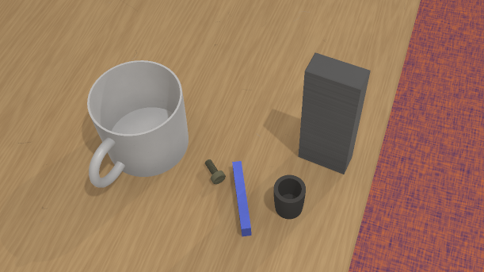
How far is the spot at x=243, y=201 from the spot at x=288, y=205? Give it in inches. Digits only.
1.9

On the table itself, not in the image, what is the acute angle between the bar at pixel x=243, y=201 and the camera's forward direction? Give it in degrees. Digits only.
4

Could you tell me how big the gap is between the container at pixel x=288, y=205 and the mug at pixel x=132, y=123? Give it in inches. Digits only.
4.4

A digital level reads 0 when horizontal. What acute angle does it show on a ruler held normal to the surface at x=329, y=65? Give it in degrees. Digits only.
90

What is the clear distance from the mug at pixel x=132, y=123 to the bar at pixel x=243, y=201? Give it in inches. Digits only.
2.2

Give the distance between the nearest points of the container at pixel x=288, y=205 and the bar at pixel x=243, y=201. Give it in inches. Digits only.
1.0

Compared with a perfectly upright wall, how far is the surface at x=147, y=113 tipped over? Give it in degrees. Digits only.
90

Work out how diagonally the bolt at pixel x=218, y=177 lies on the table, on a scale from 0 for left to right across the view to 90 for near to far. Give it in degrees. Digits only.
60

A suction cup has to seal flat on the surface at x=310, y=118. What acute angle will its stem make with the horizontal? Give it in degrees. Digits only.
0

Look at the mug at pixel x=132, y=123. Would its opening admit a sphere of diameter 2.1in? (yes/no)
yes

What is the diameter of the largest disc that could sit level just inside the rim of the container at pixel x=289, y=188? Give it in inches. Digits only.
0.9

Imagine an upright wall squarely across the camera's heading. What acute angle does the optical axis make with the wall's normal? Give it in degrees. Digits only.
56

